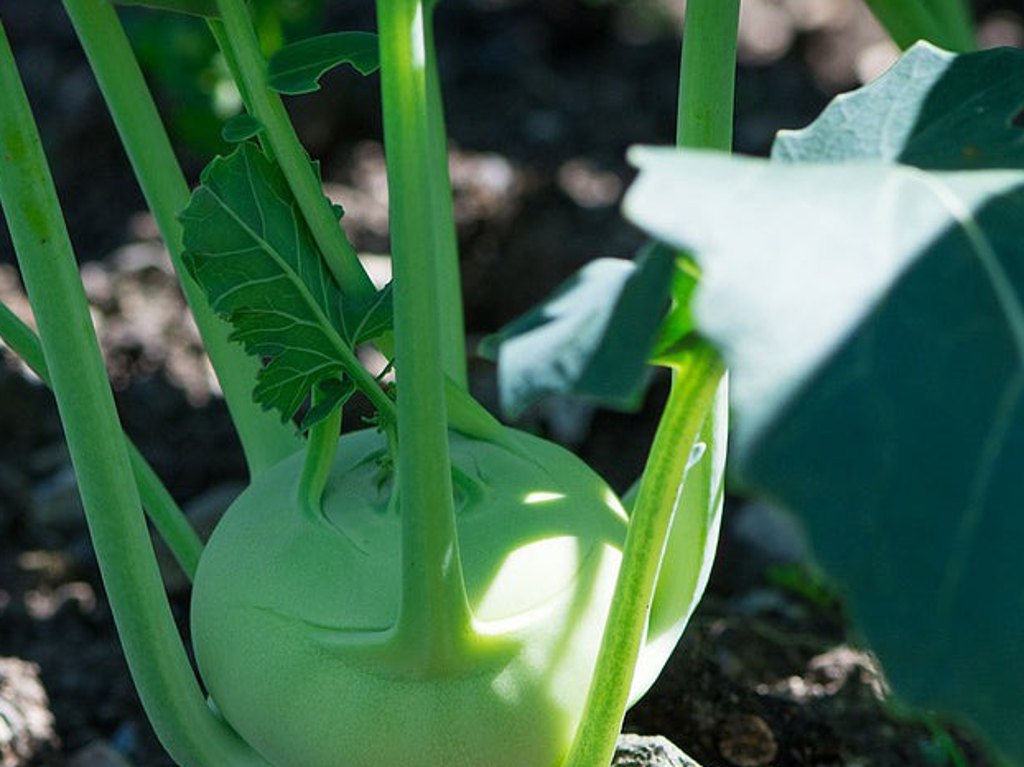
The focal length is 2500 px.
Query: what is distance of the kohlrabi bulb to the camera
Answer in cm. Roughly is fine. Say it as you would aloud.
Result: Forty-five centimetres.
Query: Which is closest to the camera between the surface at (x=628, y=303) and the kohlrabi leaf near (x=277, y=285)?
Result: The surface at (x=628, y=303).
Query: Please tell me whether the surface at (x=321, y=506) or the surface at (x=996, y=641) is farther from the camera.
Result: The surface at (x=321, y=506).
